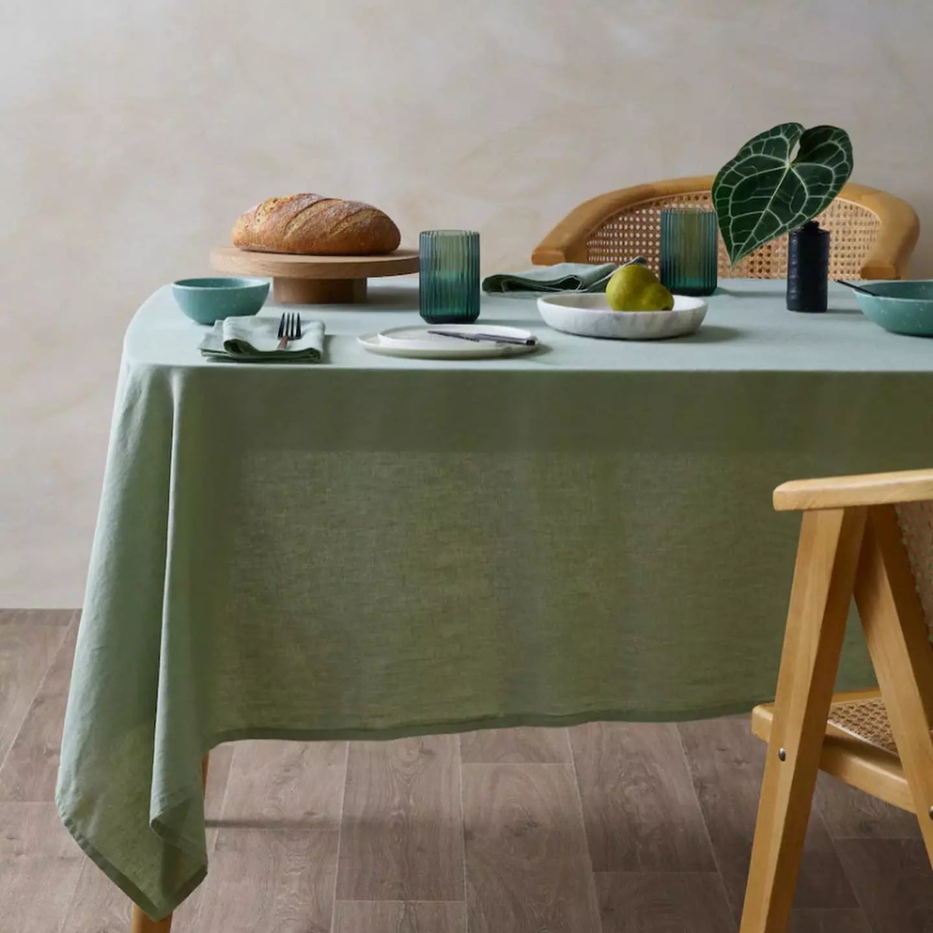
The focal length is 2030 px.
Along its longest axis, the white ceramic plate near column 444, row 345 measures 0.22 m.
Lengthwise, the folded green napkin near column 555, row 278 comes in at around 0.25 m.
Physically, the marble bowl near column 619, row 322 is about 0.21 m in length.
